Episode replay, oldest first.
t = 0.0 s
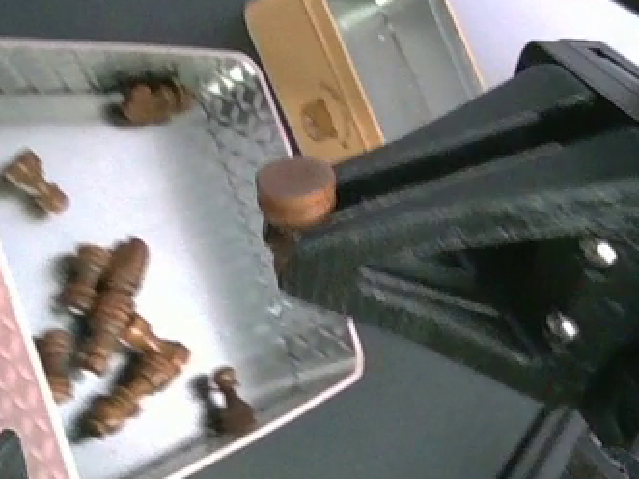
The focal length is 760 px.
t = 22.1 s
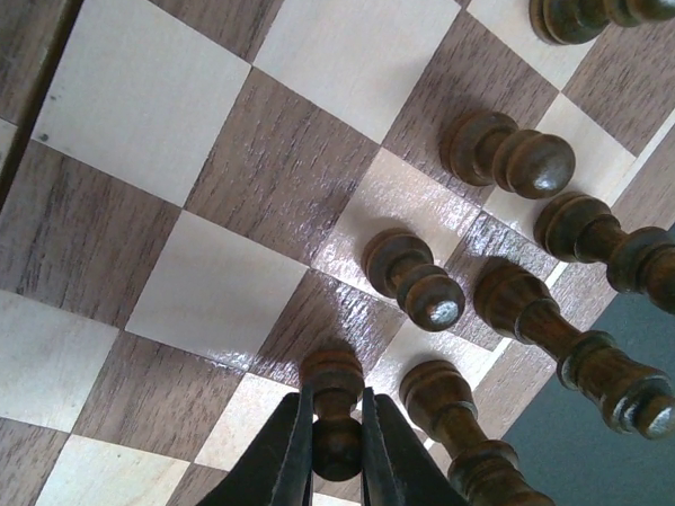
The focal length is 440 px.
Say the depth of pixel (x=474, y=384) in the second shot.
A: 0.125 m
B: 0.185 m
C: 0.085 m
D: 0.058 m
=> A
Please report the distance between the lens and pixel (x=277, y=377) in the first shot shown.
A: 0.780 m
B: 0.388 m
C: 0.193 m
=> B
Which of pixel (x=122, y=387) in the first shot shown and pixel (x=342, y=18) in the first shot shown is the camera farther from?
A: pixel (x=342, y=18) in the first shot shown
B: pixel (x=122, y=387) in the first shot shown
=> A
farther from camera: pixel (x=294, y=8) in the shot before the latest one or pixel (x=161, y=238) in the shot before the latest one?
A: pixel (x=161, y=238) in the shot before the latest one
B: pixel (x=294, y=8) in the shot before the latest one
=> B
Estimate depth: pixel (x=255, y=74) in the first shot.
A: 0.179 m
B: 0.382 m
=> B
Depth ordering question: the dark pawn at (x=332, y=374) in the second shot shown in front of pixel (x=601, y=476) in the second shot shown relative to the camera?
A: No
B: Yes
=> B
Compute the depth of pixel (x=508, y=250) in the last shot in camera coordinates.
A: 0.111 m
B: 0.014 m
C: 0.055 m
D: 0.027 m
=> A
